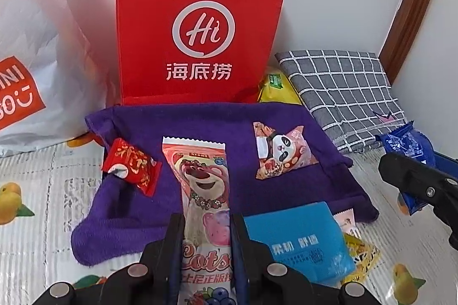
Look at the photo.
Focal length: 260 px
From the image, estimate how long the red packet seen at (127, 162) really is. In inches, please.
~2.7 in
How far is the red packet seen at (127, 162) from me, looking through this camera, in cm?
~28.9 cm
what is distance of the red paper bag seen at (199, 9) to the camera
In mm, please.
~288 mm
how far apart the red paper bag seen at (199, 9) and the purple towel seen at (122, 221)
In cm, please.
~26.5 cm
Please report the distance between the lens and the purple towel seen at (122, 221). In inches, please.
~9.7 in
